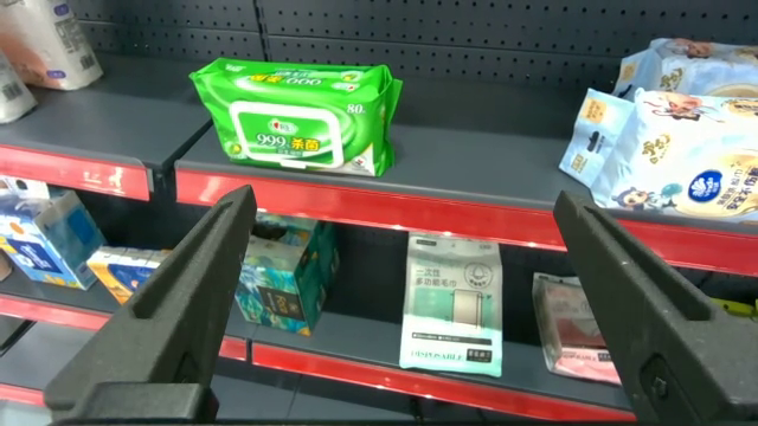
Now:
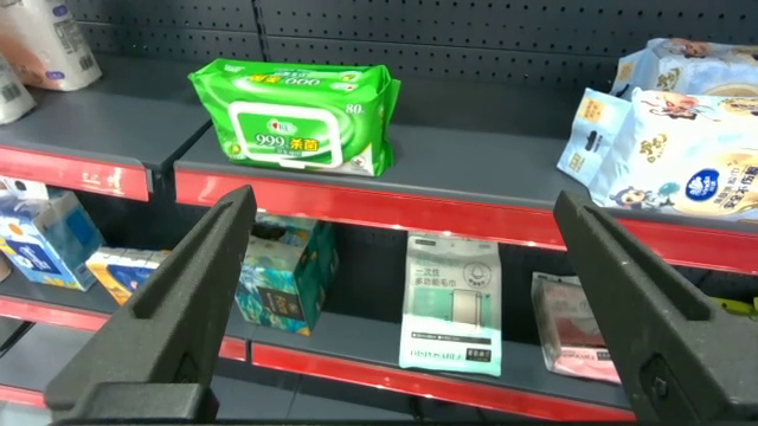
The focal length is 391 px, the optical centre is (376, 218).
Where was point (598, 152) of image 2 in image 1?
[600, 152]
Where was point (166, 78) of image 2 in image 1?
[167, 77]
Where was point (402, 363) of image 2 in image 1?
[402, 364]
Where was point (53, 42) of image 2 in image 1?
[55, 41]
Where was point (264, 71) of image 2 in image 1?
[265, 71]
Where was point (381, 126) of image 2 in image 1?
[383, 126]
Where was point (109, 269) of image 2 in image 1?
[110, 268]
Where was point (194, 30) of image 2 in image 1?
[196, 29]
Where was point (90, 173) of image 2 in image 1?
[91, 172]
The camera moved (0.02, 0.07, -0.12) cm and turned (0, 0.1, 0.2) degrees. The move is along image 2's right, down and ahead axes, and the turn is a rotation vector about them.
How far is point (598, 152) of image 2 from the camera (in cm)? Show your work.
In image 1: (600, 152)
Lens distortion: small
Corrected for the turn = (600, 152) rotated by (0, -0.1, -0.2) degrees = (599, 151)
Disparity in x = 599 − 598 = 1 px, too small to triangulate
Estimated depth ≈ 39.4 cm
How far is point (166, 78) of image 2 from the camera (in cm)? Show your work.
In image 1: (167, 77)
Lens distortion: small
Corrected for the turn = (167, 77) rotated by (0, -0.1, -0.2) degrees = (166, 78)
Disparity in x = 166 − 166 = 0 px, too small to triangulate
Estimated depth ≈ 63.9 cm
